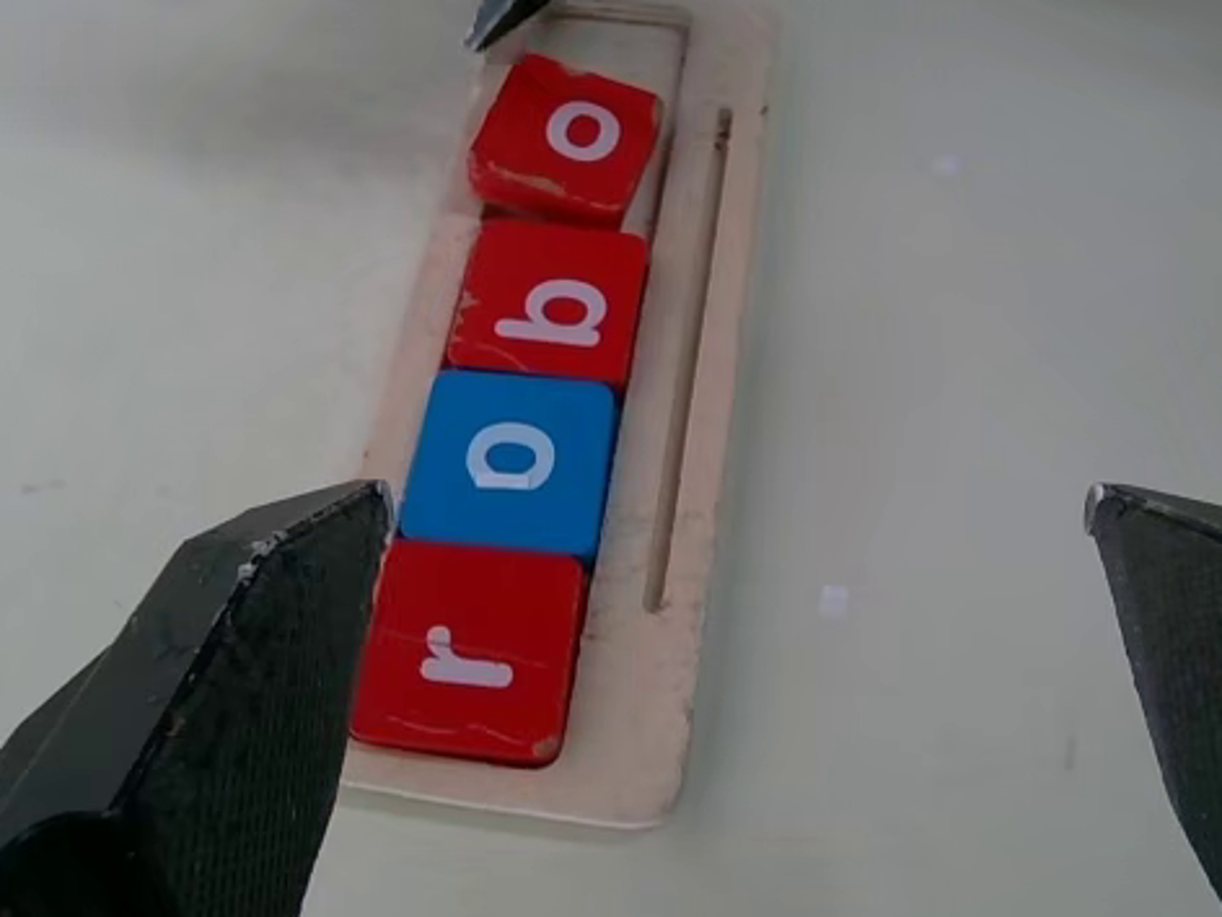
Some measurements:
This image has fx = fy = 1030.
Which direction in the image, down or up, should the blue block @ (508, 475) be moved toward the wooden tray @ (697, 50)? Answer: up
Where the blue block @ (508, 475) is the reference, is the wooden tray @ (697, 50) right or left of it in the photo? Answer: right
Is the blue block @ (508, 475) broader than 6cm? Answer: no
